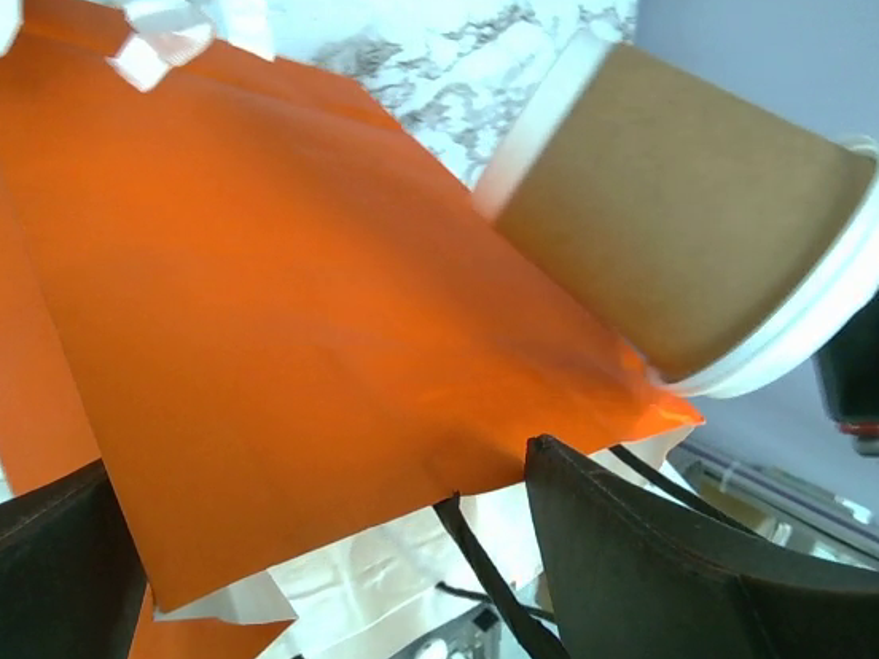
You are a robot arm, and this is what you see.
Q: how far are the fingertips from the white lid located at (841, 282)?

Around 12.8 cm, I'd say.

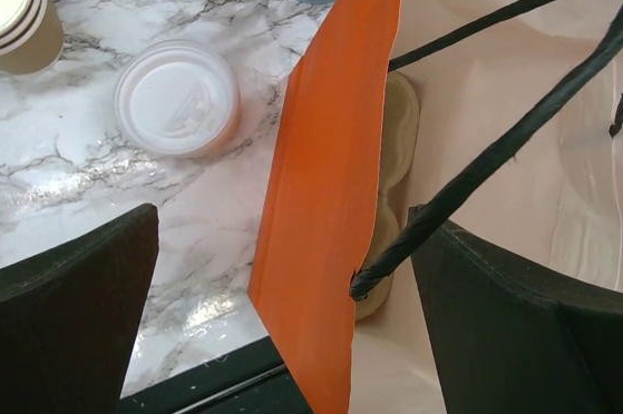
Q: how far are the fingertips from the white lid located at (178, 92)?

Around 22.9 cm, I'd say.

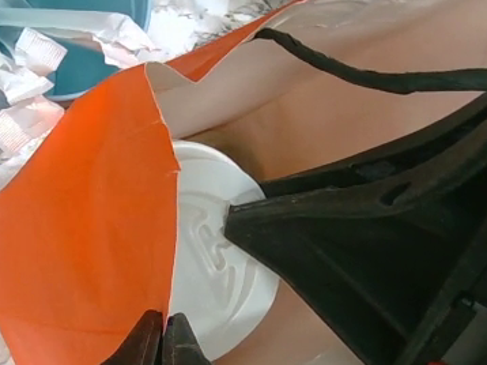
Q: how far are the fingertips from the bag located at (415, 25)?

Around 16.5 cm, I'd say.

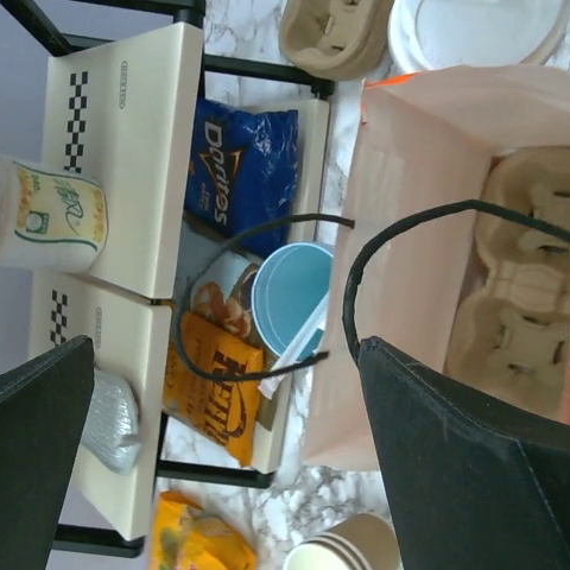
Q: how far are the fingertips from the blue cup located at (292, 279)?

Around 31.0 cm, I'd say.

